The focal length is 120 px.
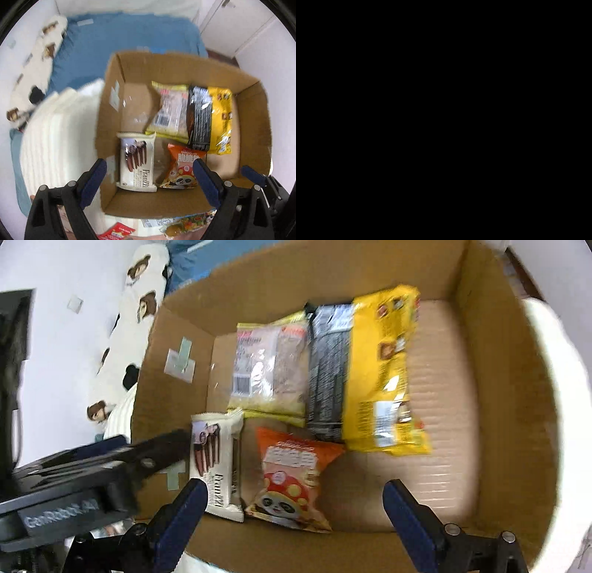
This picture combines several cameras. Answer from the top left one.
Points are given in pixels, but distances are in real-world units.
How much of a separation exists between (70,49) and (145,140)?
0.99 metres

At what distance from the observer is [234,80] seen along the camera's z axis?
0.682 ft

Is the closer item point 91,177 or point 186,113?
point 91,177

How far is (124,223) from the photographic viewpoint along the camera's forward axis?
0.20m

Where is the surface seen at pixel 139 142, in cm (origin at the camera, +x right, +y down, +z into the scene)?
(-1.6, 4.3, 21.4)

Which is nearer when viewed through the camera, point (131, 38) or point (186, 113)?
point (186, 113)

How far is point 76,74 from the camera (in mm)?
633

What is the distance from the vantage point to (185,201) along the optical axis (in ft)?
0.51

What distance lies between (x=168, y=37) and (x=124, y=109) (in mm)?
877

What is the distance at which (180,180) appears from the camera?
19.0 centimetres

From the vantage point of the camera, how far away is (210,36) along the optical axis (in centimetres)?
121.0

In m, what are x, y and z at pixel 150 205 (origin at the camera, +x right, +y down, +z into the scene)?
(0.004, 0.136, 0.148)

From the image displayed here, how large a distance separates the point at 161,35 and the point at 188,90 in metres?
0.83

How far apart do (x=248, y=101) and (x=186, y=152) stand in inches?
8.74

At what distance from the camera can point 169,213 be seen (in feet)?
0.41

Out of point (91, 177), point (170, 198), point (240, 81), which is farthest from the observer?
point (240, 81)

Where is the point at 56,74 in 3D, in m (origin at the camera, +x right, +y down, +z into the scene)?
(-0.669, -0.351, 0.613)

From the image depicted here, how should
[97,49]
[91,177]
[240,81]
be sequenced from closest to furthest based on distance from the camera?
[91,177] < [240,81] < [97,49]

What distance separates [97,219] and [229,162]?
1.218 ft

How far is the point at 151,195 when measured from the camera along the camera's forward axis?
0.18 meters

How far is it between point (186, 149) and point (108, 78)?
18.9cm

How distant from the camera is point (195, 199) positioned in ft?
0.51

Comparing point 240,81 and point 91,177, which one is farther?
point 240,81
